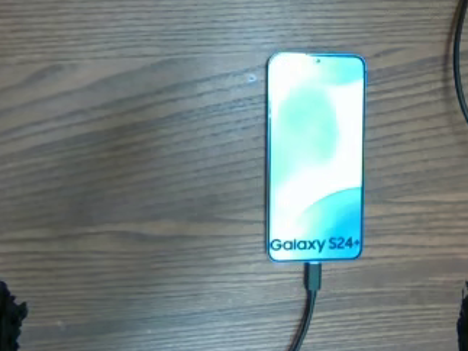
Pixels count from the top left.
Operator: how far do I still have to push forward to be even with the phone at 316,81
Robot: 0.269 m.
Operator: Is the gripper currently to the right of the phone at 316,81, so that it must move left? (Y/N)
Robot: N.
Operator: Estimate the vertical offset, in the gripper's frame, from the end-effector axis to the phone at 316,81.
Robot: Down 0.044 m.
